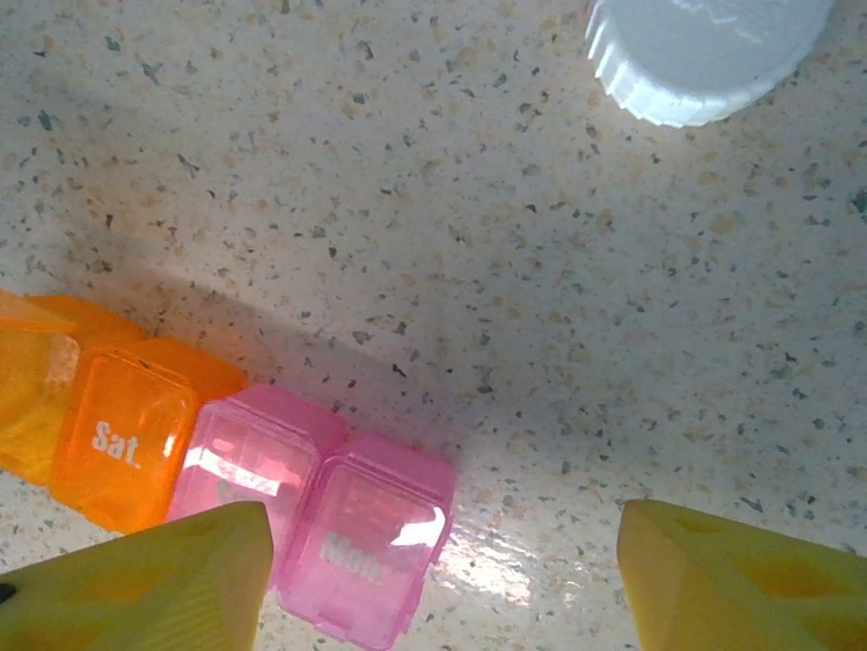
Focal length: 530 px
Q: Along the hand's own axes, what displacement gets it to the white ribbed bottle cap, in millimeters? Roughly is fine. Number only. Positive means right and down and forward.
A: 48, -76, 41
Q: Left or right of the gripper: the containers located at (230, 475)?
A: left
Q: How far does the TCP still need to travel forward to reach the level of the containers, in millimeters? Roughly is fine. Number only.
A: 18
